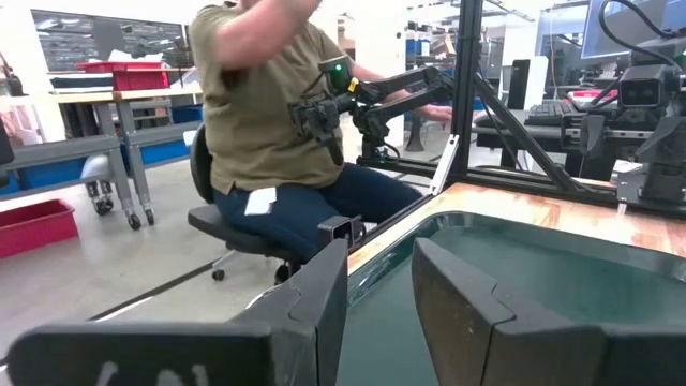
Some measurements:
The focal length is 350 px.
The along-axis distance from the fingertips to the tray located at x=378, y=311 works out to 21.9 cm.
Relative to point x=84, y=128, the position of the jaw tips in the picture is lower.
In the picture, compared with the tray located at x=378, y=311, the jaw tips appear higher.
